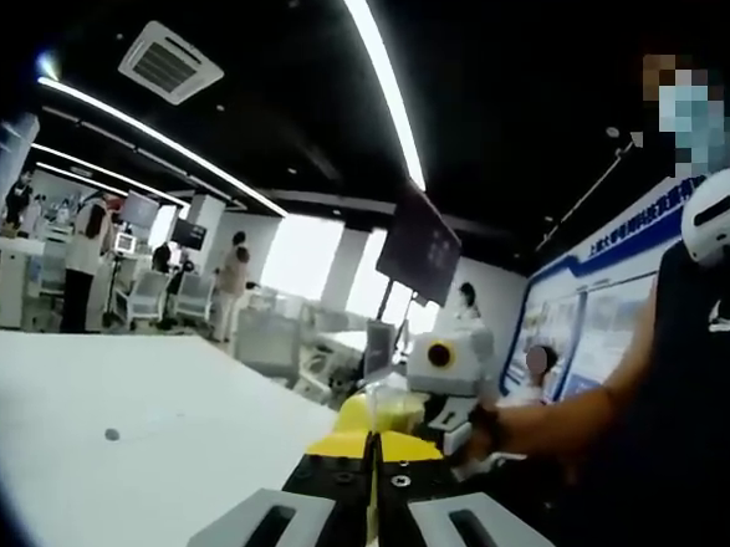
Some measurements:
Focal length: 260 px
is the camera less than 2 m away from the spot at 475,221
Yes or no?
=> No.
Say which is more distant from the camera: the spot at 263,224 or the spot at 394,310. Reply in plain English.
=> My answer is the spot at 263,224.
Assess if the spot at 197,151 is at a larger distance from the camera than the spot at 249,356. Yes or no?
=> Yes.
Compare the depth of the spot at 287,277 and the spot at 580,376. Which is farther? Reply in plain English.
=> The more distant is the spot at 287,277.
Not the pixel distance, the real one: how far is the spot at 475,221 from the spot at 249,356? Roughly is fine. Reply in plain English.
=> 3.4 m or so.
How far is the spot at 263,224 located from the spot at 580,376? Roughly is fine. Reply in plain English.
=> Best guess: 6.2 m.
